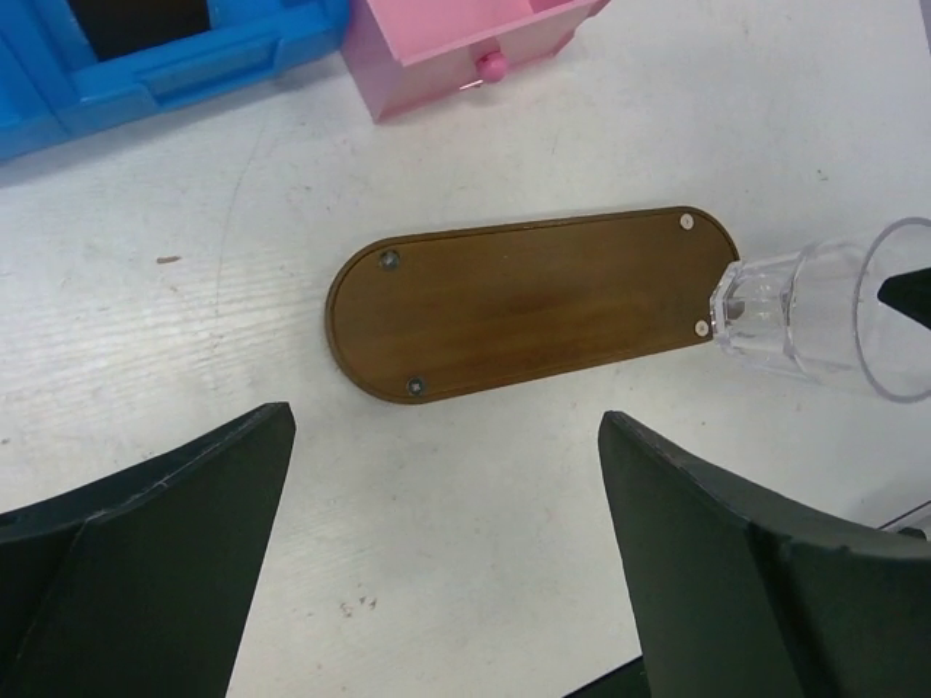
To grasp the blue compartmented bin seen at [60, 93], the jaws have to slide left.
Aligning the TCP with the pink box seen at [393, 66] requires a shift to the left.
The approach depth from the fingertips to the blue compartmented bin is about seventeen centimetres.
